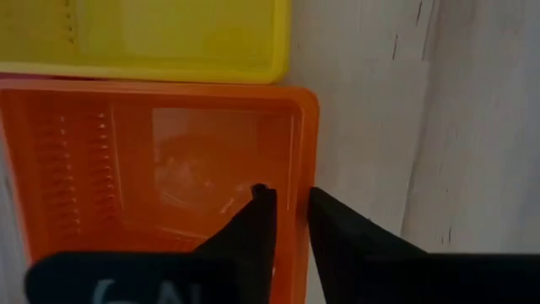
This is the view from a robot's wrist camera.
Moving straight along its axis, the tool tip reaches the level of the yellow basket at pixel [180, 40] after 91 millimetres.
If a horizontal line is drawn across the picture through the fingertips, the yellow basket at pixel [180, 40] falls above it.
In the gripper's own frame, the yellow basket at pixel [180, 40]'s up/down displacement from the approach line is 64 millimetres up.
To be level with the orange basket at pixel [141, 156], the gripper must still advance 86 millimetres.
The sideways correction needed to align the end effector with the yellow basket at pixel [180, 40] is 69 millimetres to the left.
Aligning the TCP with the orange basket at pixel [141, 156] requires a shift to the left.
